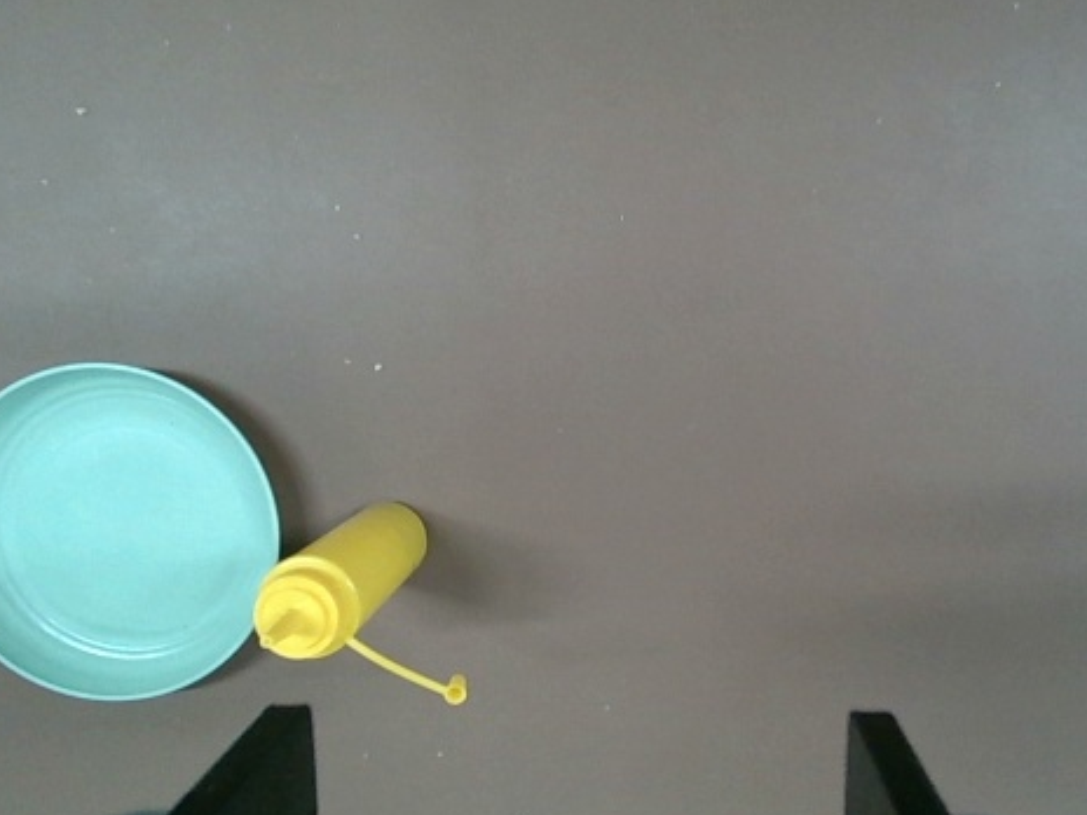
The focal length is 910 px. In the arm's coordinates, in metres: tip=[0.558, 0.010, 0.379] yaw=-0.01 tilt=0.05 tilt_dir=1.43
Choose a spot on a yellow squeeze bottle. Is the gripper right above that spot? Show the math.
Yellow squeeze bottle: pixel (312, 607)
Going straight down, the gripper lands at: (622, 461)
Gap right in the picture ≈ -0.134 m
Gap up in the picture ≈ -0.042 m
Picture right, in the arm's axes = (cos(yaw), sin(yaw)) = (cos(-0.01), sin(-0.01)) = (1.000, -0.010)
Picture up, in the arm's axes = (-sin(yaw), cos(yaw)) = (0.010, 1.000)
Move = gap right * picture right + gap up * picture up = -0.134 * (1.000, -0.010) + (-0.042) * (0.010, 1.000) = (-0.134, -0.041) m
Target = tip + move = (0.558, 0.010) + (-0.134, -0.041) = (0.424, -0.031) m
Distance to move = sqrt((-0.134)^2 + (-0.041)^2) = 0.140 m
Lined up (within 0.02 m)? 0.140 >= 0.02, so no
